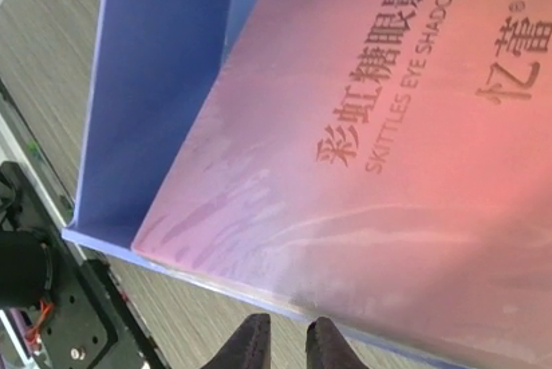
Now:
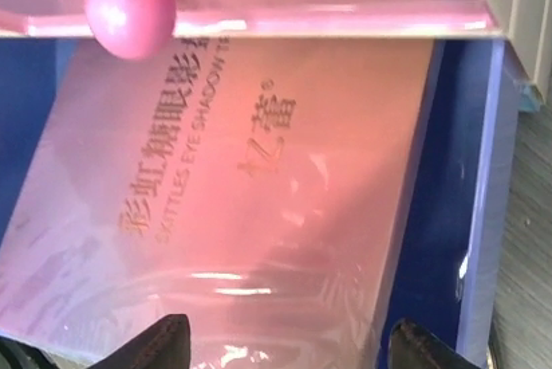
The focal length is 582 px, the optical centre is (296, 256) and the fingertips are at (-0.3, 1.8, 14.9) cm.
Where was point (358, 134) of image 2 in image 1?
out of view
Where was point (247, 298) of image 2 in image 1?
[486, 241]
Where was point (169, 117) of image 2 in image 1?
[386, 40]
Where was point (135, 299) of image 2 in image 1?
[334, 235]
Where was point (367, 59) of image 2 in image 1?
out of view
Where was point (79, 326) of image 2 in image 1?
[259, 260]
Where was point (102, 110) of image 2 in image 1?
[301, 35]
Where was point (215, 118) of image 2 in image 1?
[446, 42]
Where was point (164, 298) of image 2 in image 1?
[372, 235]
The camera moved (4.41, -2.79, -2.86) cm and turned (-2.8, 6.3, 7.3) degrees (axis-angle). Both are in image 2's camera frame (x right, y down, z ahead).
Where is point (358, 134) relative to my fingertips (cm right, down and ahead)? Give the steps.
In image 1: out of view, so can't triangulate
Estimated depth ≈ 17.5 cm
Right of the camera = (x − centre x) × depth ÷ focal length = (358 − 296) × 17.5 ÷ 582 = 1.9 cm
Down from the camera = (y − centre y) × depth ÷ focal length = (134 − 256) × 17.5 ÷ 582 = -3.7 cm
Offset = (right, down, depth) − fingertips = (1.9, -3.7, 17.5) − (-0.3, 1.8, 14.9) = (2.2, -5.5, 2.6) cm
Would closing now pinch that exact spot? no
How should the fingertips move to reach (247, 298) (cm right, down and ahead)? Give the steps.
In image 1: (486, 241)
Lens distortion: small
With the camera's turn undone = (486, 241) rotated by (2.8, -6.3, -7.3) degrees = (413, 194)
Disparity in x = 413 − 247 = 166 px
Pixels from centre = 413 − 296 = 117 px
Depth = (focal length × move right − pixels from centre × move ahead) ÷ disparity = (582 × 4.41 − 117 × (-2.86)) ÷ 166 = (2566.62 − (-334.62)) ÷ 166 = 2901.24 ÷ 166 = 17.5 cm
Right of the camera = (x − centre x) × depth ÷ focal length = (247 − 296) × 17.5 ÷ 582 = -1.5 cm
Down from the camera = (y − centre y) × depth ÷ focal length = (298 − 256) × 17.5 ÷ 582 = 1.3 cm
Offset = (right, down, depth) − fingertips = (-1.5, 1.3, 17.5) − (-0.3, 1.8, 14.9) = (-1.2, -0.5, 2.6) cm
Would closing now pinch that exact spot? no
